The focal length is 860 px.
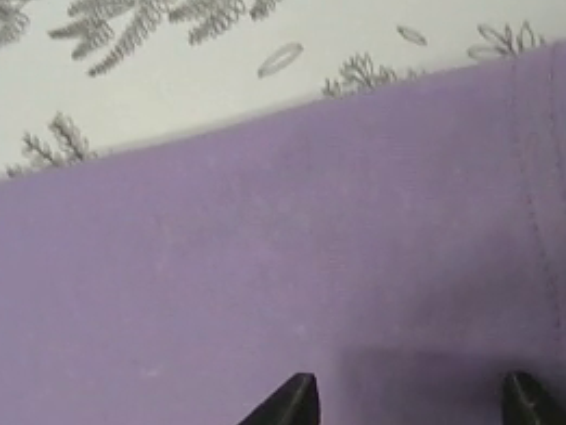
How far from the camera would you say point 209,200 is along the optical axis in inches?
7.26

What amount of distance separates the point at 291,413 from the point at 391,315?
0.046 m

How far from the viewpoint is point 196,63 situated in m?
0.180

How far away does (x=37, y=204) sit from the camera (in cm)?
21.1

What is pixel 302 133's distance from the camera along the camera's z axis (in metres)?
0.169

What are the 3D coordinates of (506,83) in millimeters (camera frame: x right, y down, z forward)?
(38, -22, 144)

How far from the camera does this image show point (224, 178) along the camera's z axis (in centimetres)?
18.1

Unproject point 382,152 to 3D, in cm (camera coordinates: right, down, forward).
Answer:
(1.9, -1.1, 16.1)

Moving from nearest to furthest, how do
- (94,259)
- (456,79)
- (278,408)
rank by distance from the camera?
1. (278,408)
2. (456,79)
3. (94,259)

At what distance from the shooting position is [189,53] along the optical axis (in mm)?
181

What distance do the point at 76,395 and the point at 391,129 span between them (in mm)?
107

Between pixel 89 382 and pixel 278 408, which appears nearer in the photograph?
pixel 278 408

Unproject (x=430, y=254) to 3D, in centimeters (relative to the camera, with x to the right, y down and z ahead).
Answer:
(2.8, 0.8, 15.7)

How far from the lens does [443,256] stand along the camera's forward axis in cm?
15.5

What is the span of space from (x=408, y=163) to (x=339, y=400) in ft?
0.165

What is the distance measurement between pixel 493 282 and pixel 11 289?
0.127 metres

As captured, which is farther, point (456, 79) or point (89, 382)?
point (89, 382)

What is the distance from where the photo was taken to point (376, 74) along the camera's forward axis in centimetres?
15.8

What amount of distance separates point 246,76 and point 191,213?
32 mm

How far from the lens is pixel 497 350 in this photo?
0.495 feet

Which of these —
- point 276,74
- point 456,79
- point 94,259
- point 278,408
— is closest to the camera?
point 278,408

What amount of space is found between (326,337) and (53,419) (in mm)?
84

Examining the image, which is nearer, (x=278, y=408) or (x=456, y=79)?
(x=278, y=408)
